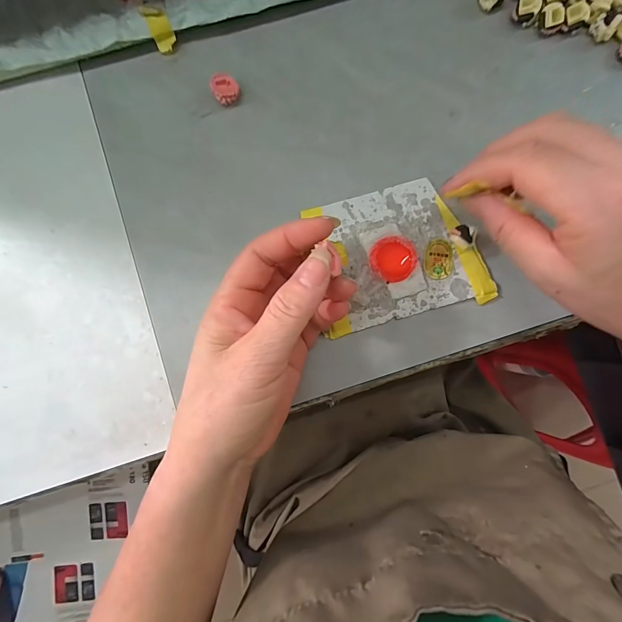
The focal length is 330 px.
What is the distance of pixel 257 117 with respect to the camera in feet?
0.791

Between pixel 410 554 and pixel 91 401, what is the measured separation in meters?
0.219

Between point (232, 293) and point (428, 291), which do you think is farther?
point (428, 291)

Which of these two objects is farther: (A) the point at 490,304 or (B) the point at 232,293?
(A) the point at 490,304

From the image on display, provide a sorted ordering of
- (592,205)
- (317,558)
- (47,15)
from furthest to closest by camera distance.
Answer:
(47,15) > (317,558) > (592,205)

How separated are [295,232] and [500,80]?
199 millimetres

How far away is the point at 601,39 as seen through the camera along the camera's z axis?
23.4 centimetres

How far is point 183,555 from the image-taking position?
181 mm

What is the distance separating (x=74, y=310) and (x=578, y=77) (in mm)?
388

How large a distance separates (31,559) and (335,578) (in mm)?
593

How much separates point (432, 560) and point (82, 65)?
0.390m

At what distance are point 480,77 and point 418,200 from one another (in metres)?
0.102

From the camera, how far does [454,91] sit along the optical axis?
0.788 feet

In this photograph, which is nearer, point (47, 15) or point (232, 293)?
point (232, 293)

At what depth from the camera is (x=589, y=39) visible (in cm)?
23.8

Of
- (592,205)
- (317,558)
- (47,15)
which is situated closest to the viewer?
(592,205)

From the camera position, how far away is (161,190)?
239mm

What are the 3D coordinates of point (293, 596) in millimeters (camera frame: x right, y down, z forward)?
(-10, 156, 183)

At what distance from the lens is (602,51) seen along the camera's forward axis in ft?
0.779

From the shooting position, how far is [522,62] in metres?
0.239

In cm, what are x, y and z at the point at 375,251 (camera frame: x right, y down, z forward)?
(4.3, -4.0, 22.4)

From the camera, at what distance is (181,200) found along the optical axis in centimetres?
23.7

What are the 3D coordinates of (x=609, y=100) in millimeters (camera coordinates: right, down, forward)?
(212, -150, 238)
